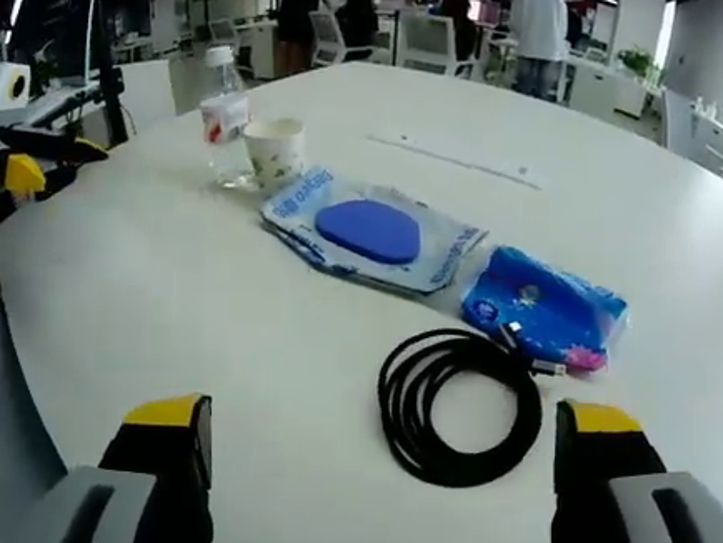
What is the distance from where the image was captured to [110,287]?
28.9 cm

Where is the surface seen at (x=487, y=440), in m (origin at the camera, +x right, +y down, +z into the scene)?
(0.079, 0.111, 0.199)

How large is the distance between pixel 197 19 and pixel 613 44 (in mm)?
6595

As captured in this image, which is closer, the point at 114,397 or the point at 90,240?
the point at 114,397

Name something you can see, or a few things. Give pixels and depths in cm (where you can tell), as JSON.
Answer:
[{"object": "broad round counter", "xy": [247, 343], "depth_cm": 25.5}, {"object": "coiled cable", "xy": [460, 405]}, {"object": "bright blue glossy pouch", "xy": [543, 307], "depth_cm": 26.7}]

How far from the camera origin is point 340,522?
0.537 ft

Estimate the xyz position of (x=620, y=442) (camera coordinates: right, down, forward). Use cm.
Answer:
(6.9, 4.8, 6.8)

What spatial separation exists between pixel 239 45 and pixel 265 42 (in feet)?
1.933

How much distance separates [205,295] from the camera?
28.9 cm

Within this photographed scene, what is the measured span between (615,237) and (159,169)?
2.172ft

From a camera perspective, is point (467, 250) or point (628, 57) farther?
point (628, 57)

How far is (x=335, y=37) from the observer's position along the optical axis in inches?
95.53

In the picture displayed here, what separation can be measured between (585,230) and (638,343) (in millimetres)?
173

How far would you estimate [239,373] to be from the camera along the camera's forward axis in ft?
0.771

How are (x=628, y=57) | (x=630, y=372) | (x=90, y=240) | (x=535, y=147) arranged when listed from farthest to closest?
(x=628, y=57) → (x=535, y=147) → (x=90, y=240) → (x=630, y=372)

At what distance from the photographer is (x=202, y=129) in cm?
59.4

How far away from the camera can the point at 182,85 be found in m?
3.684

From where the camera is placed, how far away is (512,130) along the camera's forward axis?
0.610 metres
